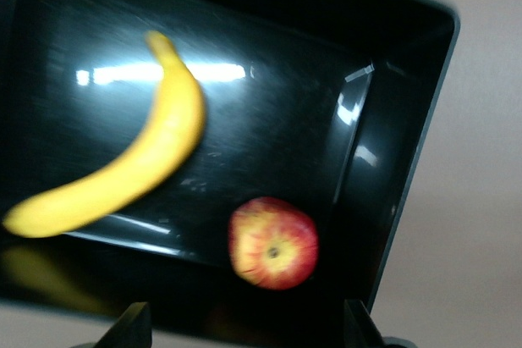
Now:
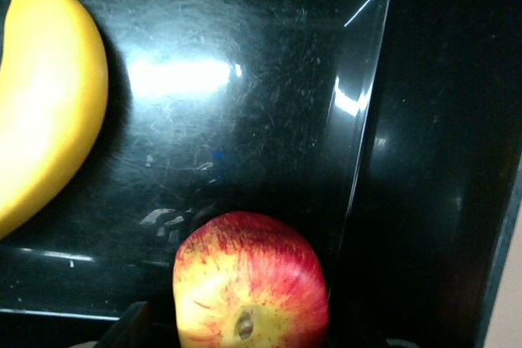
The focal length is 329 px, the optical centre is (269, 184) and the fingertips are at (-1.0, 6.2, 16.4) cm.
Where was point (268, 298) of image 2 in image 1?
[287, 237]
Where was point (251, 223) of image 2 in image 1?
[278, 202]
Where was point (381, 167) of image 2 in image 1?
[358, 171]
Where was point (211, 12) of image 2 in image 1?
[262, 79]
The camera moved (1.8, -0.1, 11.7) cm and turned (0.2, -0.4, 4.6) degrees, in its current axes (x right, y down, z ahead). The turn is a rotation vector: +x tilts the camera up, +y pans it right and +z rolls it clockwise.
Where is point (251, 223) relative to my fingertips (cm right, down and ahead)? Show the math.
Match in image 1: (278, 202)
Lens distortion: small
With the camera's turn undone = (278, 202) rotated by (-0.2, 0.4, -4.6) degrees = (282, 202)
Shift in x = 282 − 251 = 31 px
Pixels from centre = 282 − 269 = 13 px
Depth = (focal length × move right − pixels from centre × move ahead) / shift = (329 × 1.8 − 13 × 11.7) / 31 = (592.2 − 152.1) / 31 = 440.1 / 31 = 14.2 cm
Right of the camera = (x − centre x) × depth / focal length = (251 − 269) × 14.2 / 329 = -0.8 cm
Down from the camera = (y − centre y) × depth / focal length = (223 − 184) × 14.2 / 329 = 1.7 cm
From the fingertips = (right, down, depth) − fingertips = (-0.8, 1.7, 14.2) − (-1.0, 6.2, 16.4) = (0.2, -4.5, -2.2) cm
Would the fingertips close on that exact spot? no
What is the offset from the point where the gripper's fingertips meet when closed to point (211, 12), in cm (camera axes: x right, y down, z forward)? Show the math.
Match in image 1: (262, 79)
Lens distortion: small
With the camera's turn undone = (262, 79) rotated by (-0.2, 0.4, -4.6) degrees = (256, 81)
Shift in y = 81 − 12 = 69 px
Pixels from centre = 81 − 184 = -103 px
Depth = (focal length × move down − pixels from centre × move ahead) / shift = (329 × (-0.1) − (-103) × 11.7) / 69 = (-32.9 − (-1205.1)) / 69 = 1172.2 / 69 = 17.0 cm
Right of the camera = (x − centre x) × depth / focal length = (211 − 269) × 17.0 / 329 = -3.0 cm
Down from the camera = (y − centre y) × depth / focal length = (12 − 184) × 17.0 / 329 = -8.9 cm
From the fingertips = (right, down, depth) − fingertips = (-3.0, -8.9, 17.0) − (-1.0, 6.2, 16.4) = (-2.0, -15.1, 0.6) cm
Would the fingertips close on that exact spot? no
